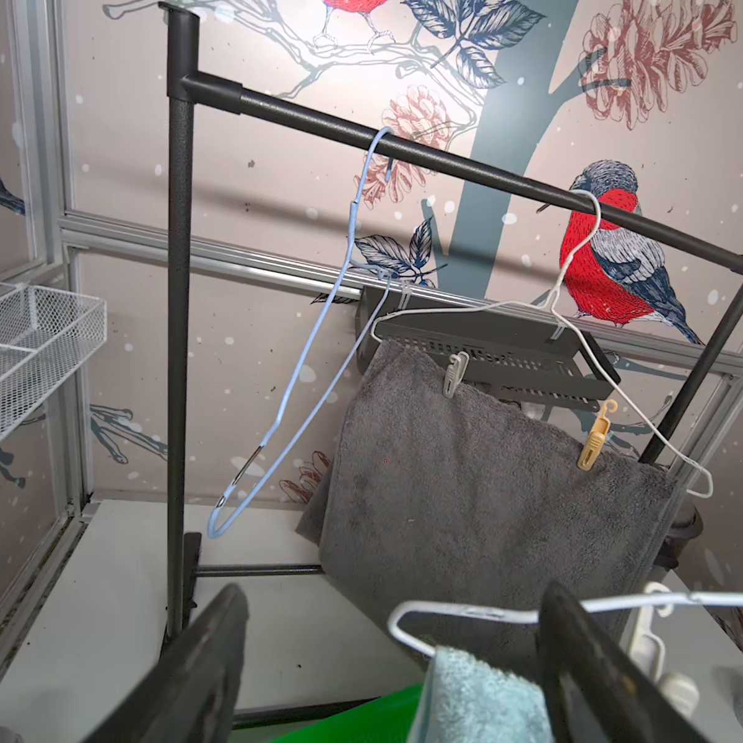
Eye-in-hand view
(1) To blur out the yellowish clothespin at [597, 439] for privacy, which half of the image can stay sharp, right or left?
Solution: left
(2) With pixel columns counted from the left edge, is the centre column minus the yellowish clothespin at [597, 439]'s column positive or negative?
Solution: negative
